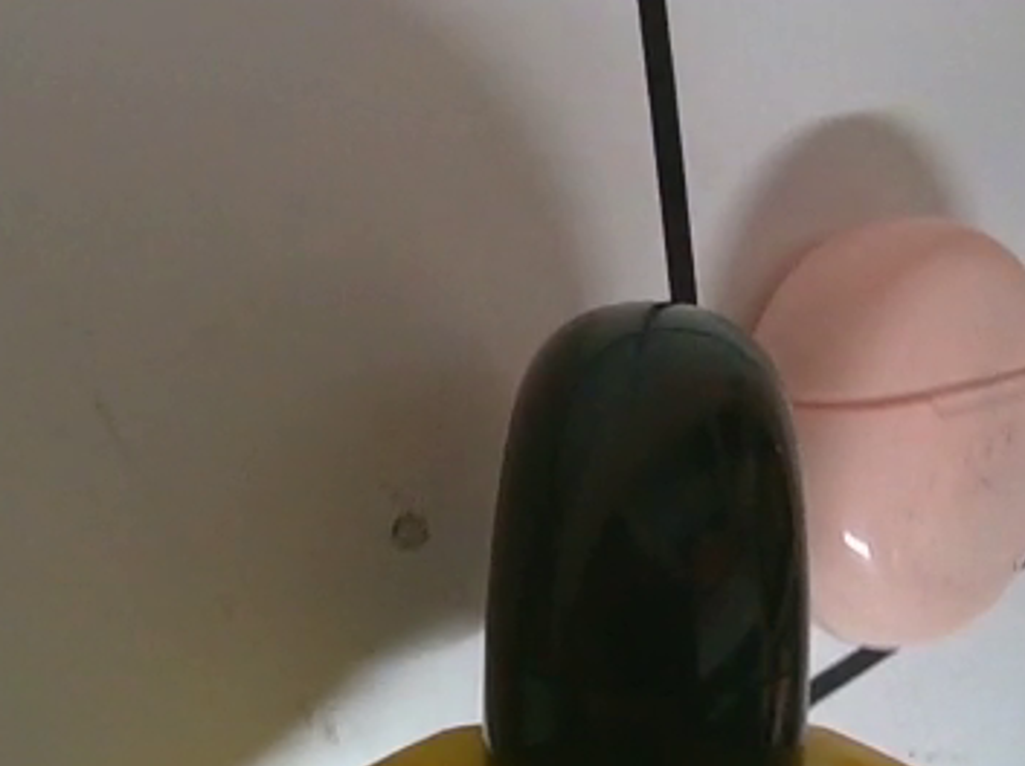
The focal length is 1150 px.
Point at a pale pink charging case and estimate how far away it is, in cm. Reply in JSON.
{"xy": [910, 427], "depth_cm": 12.0}
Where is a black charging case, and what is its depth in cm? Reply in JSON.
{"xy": [648, 636], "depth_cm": 6.5}
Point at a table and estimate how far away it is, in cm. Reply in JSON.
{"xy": [56, 201], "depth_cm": 8.4}
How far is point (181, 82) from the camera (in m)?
0.088
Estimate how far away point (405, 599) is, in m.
0.107
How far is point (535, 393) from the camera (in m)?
0.075
